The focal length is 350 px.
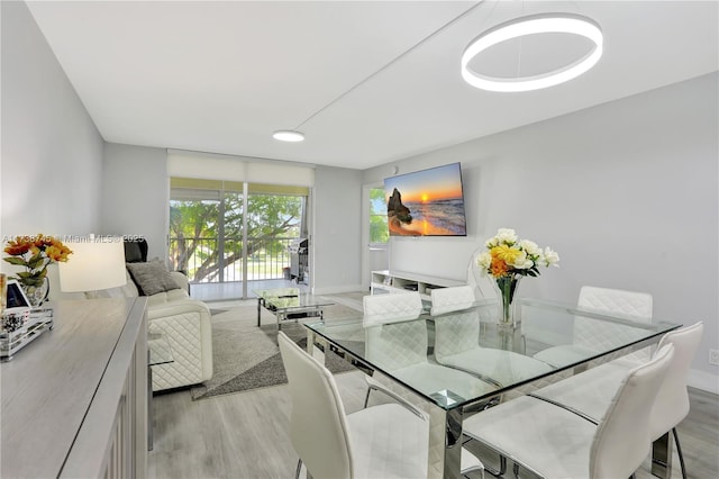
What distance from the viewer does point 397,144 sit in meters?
4.96

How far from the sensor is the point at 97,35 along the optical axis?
7.38ft

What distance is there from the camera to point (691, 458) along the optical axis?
190 cm

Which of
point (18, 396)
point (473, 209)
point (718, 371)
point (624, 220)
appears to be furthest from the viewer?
point (473, 209)

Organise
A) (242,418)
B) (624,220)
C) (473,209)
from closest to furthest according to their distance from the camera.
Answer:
1. (242,418)
2. (624,220)
3. (473,209)

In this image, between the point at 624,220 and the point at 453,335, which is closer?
the point at 453,335

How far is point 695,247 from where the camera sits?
278 cm

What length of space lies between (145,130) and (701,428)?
5.84 meters

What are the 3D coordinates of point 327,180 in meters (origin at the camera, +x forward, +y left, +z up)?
(6.58, 0.60, 1.10)

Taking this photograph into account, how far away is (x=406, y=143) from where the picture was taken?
192 inches

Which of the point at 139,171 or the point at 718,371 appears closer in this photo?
the point at 718,371

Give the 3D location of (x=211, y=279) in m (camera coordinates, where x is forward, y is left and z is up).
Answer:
(6.07, 2.54, -0.69)

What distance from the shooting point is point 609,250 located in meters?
3.31

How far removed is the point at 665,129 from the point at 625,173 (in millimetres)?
431

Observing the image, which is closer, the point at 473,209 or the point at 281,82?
the point at 281,82

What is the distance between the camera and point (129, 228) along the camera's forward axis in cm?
515

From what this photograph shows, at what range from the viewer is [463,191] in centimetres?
471

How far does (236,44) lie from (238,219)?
401cm

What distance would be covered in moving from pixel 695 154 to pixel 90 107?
5484mm

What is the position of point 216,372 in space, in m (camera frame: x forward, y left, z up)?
(2.94, 1.19, -1.11)

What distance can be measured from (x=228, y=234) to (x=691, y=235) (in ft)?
19.0

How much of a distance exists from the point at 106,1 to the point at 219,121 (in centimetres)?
207

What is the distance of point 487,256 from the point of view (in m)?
2.00
